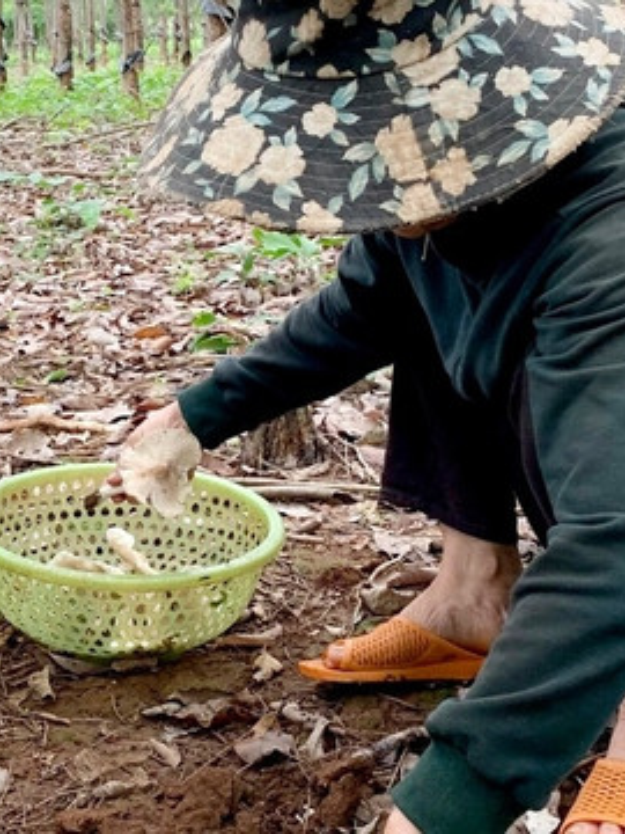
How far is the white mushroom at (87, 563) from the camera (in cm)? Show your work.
Endpoints: (51, 557), (125, 571)
Actual size ~ 12.1 cm
Size in pixels = sqrt((125 - 51)**2 + (571 - 557)**2) = 75 px
Focal length ~ 1240 px
Depth = focal length * actual size / size in pixels = 1240 * 12.1 / 75 = 200.1 cm
